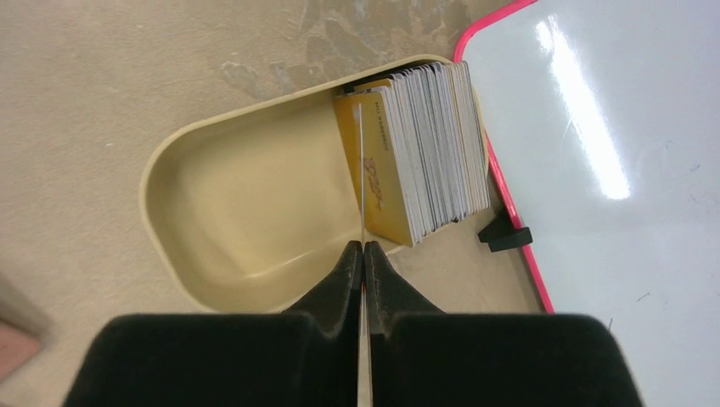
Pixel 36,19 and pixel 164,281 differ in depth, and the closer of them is pixel 36,19.
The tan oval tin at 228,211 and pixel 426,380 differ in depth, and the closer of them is pixel 426,380.
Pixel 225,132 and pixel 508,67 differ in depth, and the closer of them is pixel 225,132.
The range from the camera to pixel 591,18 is 21.1 cm.
